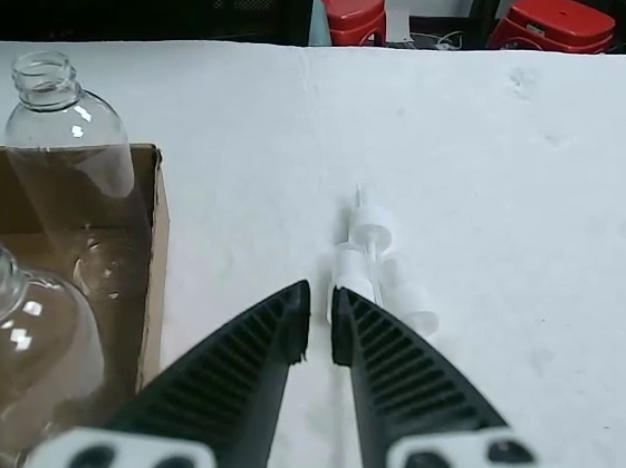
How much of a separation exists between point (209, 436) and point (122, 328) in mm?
174

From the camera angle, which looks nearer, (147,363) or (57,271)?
(147,363)

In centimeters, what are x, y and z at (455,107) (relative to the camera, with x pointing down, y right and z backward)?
(-10.4, 11.8, -40.7)

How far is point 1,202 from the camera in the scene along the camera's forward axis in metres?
0.27

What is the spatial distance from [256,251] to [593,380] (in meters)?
0.18

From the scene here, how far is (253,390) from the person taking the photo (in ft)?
0.32

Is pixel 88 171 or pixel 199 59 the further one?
pixel 199 59

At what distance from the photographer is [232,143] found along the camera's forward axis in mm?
350

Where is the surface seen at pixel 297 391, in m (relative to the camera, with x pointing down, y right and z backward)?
(0.070, -0.007, -0.226)

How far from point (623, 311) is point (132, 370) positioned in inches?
9.99

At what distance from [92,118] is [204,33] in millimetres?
483

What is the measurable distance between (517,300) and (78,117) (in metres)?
0.23

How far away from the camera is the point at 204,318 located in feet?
0.82

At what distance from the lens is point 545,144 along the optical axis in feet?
1.25

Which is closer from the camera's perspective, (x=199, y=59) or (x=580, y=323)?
(x=580, y=323)

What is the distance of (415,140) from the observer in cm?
36.9

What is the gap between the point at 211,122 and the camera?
0.37 metres

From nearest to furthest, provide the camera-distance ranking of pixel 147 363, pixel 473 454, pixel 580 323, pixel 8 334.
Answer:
pixel 473 454, pixel 8 334, pixel 147 363, pixel 580 323

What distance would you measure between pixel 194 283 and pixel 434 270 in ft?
0.43

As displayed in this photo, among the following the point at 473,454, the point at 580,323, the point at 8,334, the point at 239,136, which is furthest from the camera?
the point at 239,136

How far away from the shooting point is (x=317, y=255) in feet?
0.93

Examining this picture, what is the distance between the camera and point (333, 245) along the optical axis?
0.29m

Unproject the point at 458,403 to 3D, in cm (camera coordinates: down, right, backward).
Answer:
(3.1, 2.6, -9.1)
